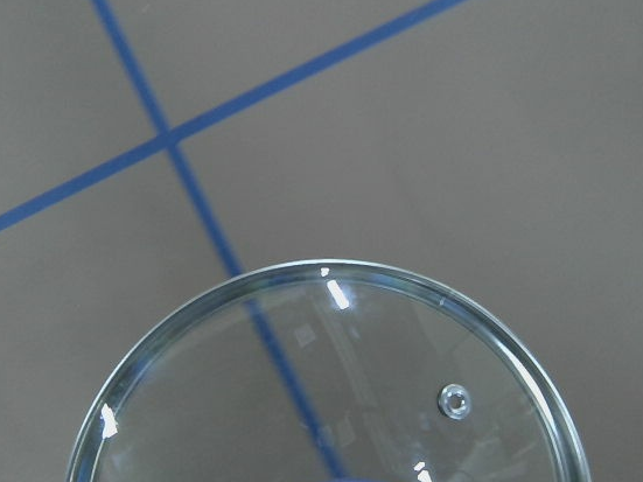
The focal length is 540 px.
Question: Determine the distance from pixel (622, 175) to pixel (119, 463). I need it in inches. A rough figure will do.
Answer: 13 inches

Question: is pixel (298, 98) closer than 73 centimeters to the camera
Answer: yes

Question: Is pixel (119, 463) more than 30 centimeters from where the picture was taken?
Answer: no

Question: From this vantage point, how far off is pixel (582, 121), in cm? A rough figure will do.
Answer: 36 centimeters

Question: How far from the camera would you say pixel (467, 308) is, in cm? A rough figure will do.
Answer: 22 centimeters

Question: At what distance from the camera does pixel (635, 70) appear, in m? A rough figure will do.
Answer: 0.36 meters

